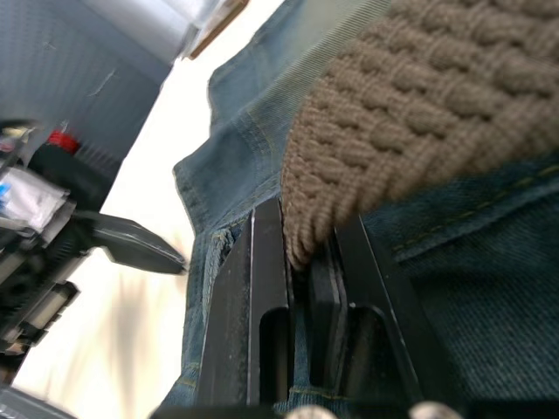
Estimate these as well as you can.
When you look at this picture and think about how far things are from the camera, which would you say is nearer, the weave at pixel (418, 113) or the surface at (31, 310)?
weave at pixel (418, 113)
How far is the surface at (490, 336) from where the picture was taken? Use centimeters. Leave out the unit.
7.2
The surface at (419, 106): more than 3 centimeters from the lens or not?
yes
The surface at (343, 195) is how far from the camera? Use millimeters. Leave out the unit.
59
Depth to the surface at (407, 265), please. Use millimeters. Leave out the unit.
90
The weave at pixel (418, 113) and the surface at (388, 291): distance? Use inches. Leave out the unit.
1.2
